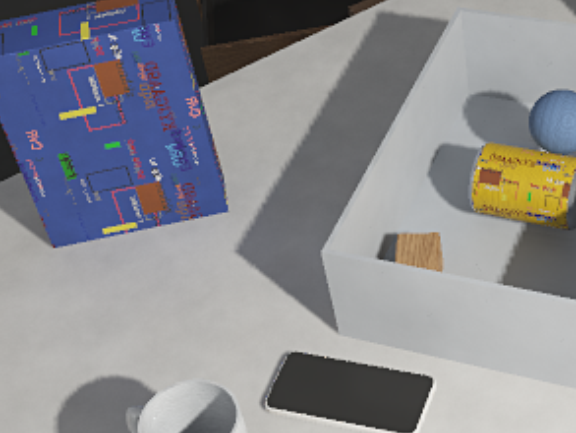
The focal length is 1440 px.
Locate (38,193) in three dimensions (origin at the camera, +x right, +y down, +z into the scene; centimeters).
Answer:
(-26.1, -2.3, 153.3)

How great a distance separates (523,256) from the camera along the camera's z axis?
57.41 inches

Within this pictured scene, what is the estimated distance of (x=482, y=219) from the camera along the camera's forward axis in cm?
150.6

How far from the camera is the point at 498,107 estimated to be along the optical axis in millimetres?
1627

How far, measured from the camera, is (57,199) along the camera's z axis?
1542mm

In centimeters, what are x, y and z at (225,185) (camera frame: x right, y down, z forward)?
(-7.0, -3.4, 161.5)

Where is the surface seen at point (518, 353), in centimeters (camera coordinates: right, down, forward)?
(21.4, 12.7, 133.1)

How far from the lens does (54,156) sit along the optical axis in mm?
1501

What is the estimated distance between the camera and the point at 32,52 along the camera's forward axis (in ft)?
4.627

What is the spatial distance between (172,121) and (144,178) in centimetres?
8.1

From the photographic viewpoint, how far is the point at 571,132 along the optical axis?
1.441m

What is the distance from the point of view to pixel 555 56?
61.36 inches

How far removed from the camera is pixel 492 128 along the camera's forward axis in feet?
5.259
